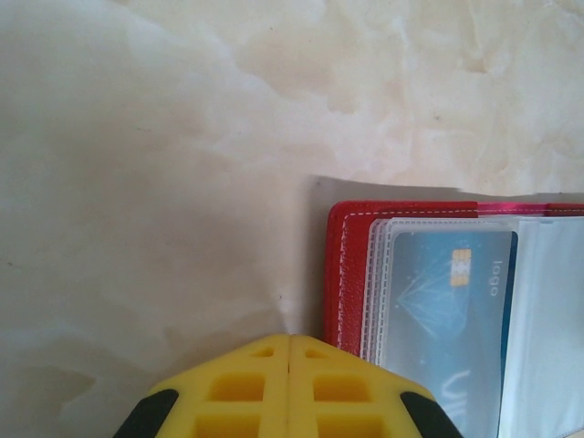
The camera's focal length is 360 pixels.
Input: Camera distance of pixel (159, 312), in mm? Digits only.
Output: 79
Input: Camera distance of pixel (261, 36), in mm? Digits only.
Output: 84
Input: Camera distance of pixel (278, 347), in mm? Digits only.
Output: 82
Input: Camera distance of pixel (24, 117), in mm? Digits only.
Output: 65
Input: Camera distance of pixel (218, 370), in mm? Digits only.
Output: 72
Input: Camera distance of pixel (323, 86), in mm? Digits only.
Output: 93
